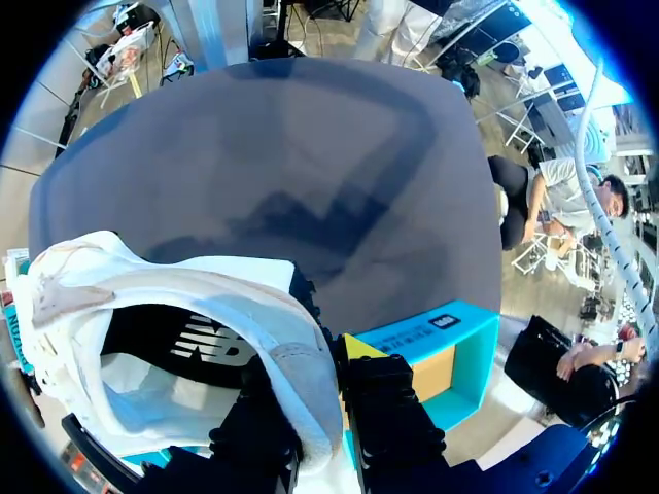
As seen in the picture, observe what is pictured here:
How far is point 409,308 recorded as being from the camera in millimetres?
441

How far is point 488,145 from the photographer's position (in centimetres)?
146.0

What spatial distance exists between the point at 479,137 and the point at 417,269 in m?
0.477

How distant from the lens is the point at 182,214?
33.4 centimetres

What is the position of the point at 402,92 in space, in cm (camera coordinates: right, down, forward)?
(18.7, -40.3, 41.6)

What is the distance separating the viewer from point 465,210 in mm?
468

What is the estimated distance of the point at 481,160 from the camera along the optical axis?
18.94 inches

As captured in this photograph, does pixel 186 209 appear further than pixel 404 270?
No

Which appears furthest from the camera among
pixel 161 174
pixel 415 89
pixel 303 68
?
pixel 415 89

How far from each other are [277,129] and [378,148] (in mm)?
208

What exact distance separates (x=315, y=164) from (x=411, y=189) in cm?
20.8

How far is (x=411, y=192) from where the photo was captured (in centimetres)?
42.9

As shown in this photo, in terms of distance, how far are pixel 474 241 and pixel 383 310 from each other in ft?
1.023

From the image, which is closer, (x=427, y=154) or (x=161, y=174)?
(x=161, y=174)

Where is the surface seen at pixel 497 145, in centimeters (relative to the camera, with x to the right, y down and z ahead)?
(172.0, -107.9, 149.9)

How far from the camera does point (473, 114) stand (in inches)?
18.62

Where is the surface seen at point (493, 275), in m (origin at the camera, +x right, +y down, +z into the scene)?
(0.493, 0.069, 0.508)

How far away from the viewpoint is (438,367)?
46.9 cm

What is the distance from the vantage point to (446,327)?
1.175ft

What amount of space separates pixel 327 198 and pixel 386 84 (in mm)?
346

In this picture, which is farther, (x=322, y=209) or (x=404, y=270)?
(x=404, y=270)

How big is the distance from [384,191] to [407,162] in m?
0.096

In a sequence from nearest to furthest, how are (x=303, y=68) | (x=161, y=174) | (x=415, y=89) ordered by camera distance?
1. (x=161, y=174)
2. (x=303, y=68)
3. (x=415, y=89)
